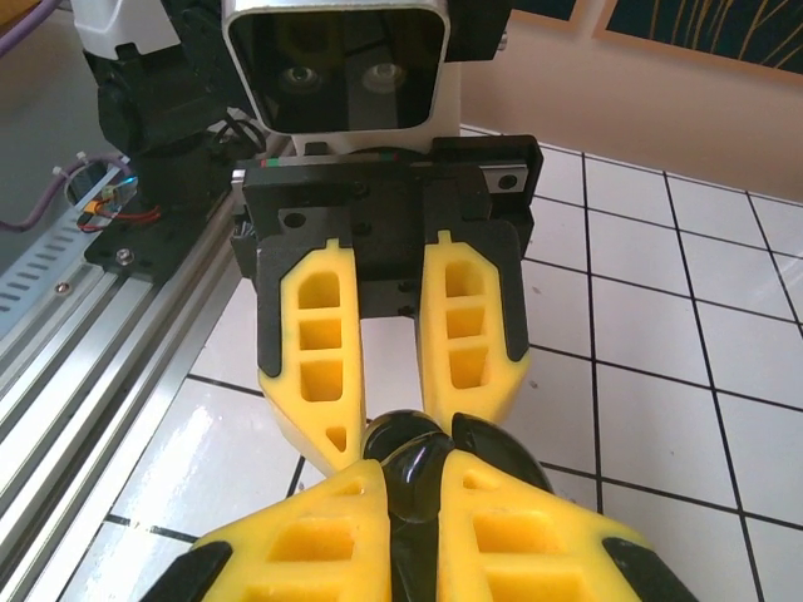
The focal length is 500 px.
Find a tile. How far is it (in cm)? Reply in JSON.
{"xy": [648, 332], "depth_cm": 43.1}
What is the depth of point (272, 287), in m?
0.129
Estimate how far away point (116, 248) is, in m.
0.400
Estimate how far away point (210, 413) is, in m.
0.337
